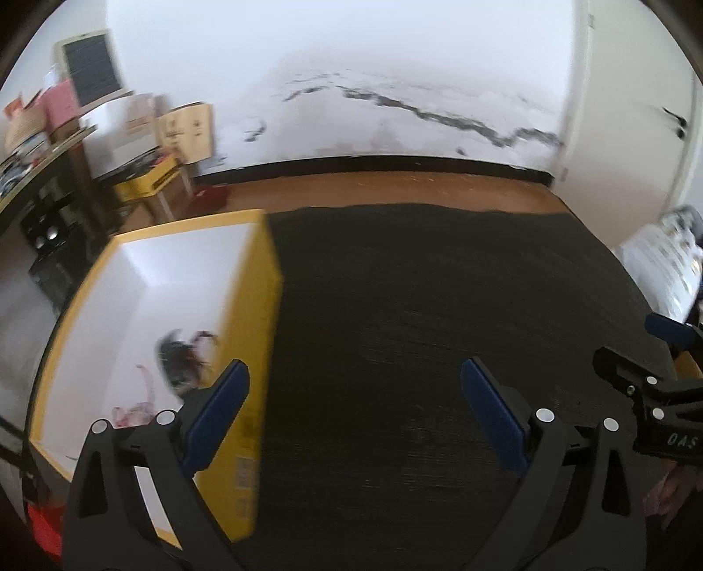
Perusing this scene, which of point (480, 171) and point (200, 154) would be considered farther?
point (480, 171)

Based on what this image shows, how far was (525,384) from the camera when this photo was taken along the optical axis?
0.238 metres

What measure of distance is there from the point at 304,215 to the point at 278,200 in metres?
1.001

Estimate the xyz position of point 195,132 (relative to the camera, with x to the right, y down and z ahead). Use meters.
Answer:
(-0.863, -0.839, 1.125)

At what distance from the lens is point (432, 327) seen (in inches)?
11.66

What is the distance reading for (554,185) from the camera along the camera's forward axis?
4.660ft

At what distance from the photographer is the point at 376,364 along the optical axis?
26.9 centimetres

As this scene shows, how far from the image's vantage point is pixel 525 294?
1.055 ft

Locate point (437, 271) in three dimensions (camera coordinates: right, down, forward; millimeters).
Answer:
(115, -18, 353)

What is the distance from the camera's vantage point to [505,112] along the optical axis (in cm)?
119.7

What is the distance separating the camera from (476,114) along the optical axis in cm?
123.7

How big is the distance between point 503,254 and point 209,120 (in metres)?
1.576

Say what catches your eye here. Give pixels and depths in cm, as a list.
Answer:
- stained white wall (352,66): 106.5 cm
- blurred dark watch (176,360): 20.2 cm
- yellow box (259,307): 26.2 cm

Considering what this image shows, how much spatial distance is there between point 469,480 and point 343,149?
5.208 feet

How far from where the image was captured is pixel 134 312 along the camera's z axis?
0.309m

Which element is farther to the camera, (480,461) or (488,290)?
(488,290)

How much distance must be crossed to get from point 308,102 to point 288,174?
1.526ft
